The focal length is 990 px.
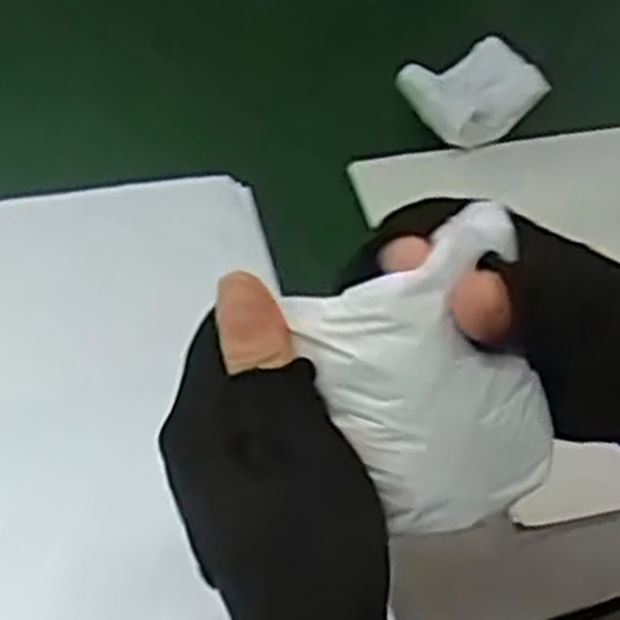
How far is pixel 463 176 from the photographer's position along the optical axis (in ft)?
2.599

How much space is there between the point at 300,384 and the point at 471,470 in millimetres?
57

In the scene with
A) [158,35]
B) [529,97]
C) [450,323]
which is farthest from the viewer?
[158,35]

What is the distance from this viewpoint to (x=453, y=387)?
28.8 centimetres

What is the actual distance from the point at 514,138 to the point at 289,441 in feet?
1.845

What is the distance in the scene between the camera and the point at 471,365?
0.957 ft

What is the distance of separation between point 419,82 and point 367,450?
0.541 m

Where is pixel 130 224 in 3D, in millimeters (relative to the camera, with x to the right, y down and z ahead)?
(-129, -61, 703)

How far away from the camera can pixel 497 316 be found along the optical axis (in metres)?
0.280

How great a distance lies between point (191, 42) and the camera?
1360 millimetres

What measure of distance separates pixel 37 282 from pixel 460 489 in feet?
1.501

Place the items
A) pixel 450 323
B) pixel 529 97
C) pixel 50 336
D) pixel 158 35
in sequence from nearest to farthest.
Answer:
pixel 450 323
pixel 50 336
pixel 529 97
pixel 158 35

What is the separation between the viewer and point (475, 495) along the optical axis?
303 mm

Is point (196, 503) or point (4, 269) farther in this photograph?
point (4, 269)

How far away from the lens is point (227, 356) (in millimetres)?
295

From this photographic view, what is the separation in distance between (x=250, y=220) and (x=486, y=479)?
45.9cm

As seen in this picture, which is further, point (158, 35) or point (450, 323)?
point (158, 35)

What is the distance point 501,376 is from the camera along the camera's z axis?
0.298 m

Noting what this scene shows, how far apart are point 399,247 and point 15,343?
0.426m

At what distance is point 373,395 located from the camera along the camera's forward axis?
29.1cm

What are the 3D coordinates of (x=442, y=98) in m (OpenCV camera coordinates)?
(0.108, -0.173, 0.812)

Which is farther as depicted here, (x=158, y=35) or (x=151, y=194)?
(x=158, y=35)

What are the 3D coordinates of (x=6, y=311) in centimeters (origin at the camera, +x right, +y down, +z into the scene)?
(-21.2, 0.1, 68.2)
